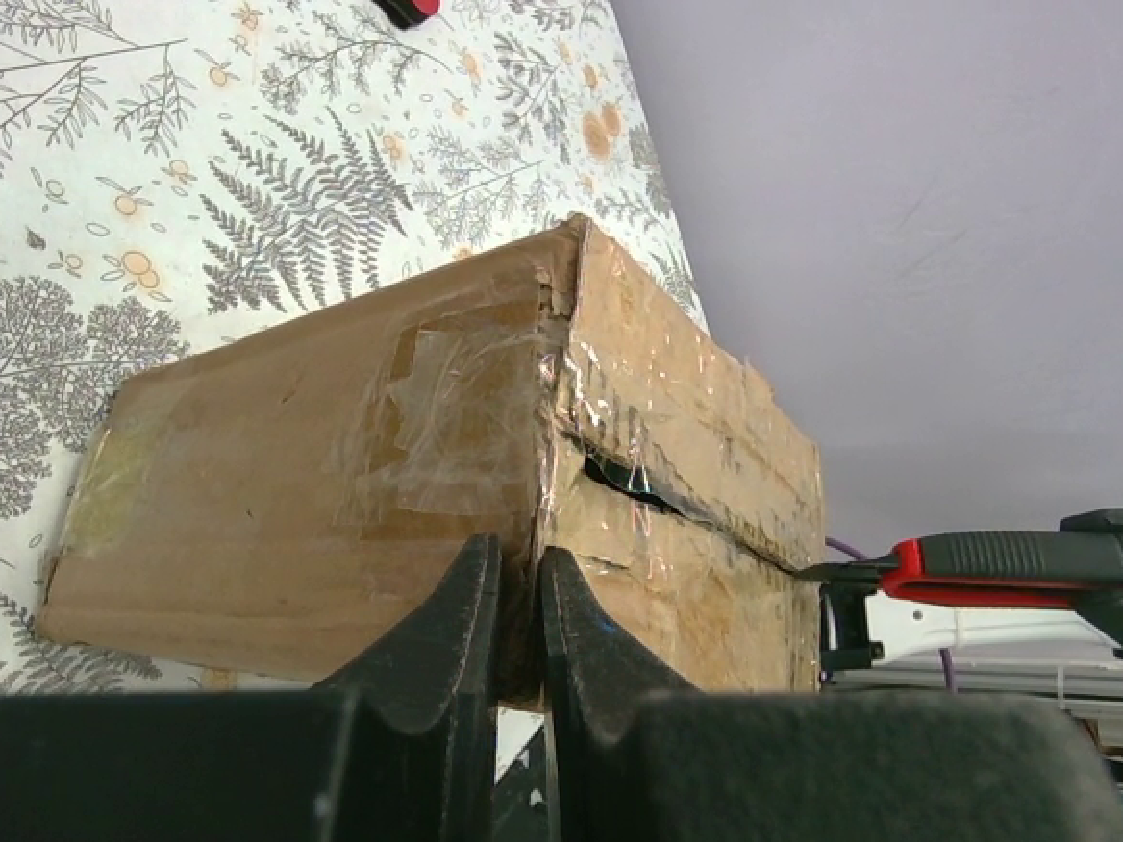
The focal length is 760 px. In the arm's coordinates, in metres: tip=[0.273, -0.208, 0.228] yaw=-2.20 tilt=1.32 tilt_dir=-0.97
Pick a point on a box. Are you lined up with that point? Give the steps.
Box: at (281, 489)
Spot straight below the gripper: (72, 612)
Offset right in the picture ≈ -0.009 m (as if seen from straight overhead; perspective puts the point's pixel right of the landing spot)
Offset up in the picture ≈ 0.023 m
Picture right, in the arm's axes = (cos(yaw), sin(yaw)) = (cos(-2.20), sin(-2.20)) = (-0.589, -0.808)
Picture up, in the arm's axes = (-sin(yaw), cos(yaw)) = (0.808, -0.589)
Move = offset right × picture right + offset up × picture up = -0.009 × (-0.589, -0.808) + 0.023 × (0.808, -0.589) = (0.024, -0.006) m
New position = tip + move = (0.273, -0.208) + (0.024, -0.006) = (0.297, -0.214) m
Length of the move = √(0.024² + (-0.006)²) = 0.025 m
Lined up (within 0.02 m)? 0.025 ≥ 0.02, so no
